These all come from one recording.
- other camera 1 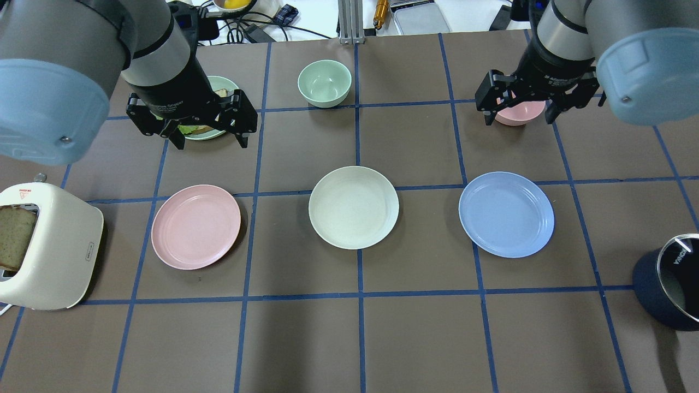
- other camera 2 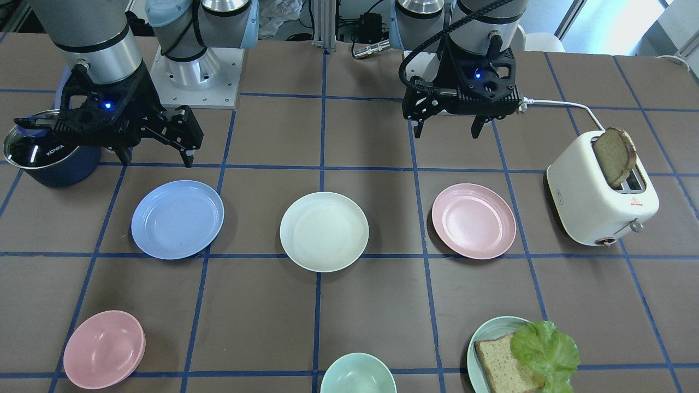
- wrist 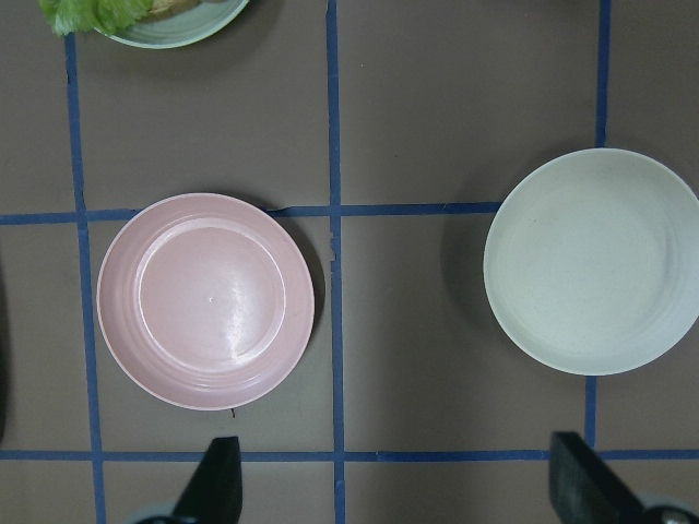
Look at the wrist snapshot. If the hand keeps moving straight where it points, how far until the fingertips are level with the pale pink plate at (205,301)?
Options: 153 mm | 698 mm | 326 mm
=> 326 mm
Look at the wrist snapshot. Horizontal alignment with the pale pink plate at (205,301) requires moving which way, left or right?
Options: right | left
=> left
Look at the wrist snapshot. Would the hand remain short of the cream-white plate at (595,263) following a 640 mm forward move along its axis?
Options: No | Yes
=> No
